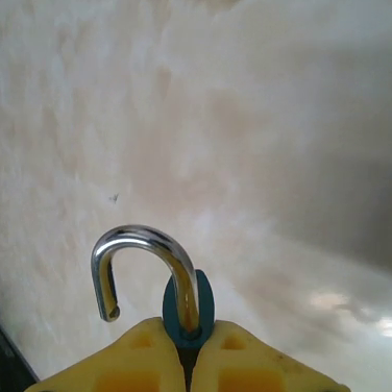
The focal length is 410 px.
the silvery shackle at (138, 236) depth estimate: 0.079 metres
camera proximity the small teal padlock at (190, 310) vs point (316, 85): the small teal padlock at (190, 310)
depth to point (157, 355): 0.076 metres
